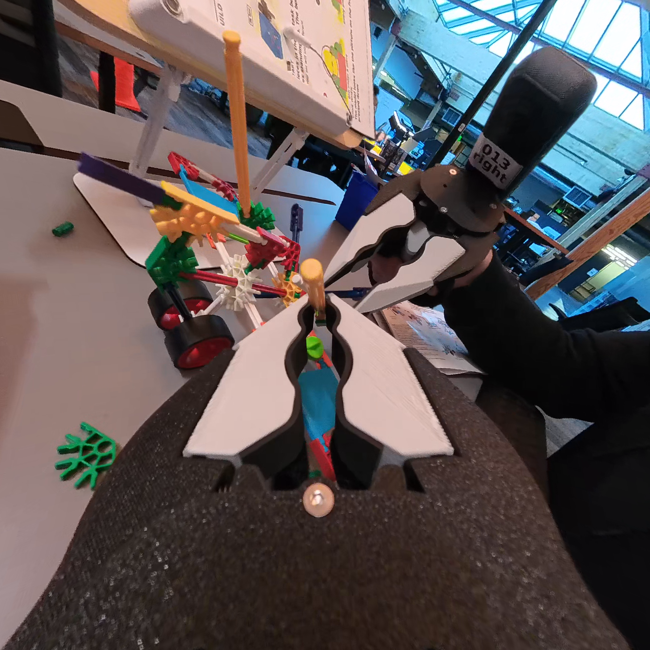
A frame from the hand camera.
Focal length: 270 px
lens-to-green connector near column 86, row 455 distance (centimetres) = 14
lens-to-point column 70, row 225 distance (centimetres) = 23
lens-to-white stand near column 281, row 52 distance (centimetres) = 25
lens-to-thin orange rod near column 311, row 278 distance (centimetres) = 9
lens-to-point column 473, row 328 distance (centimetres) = 37
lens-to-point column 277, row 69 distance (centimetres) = 22
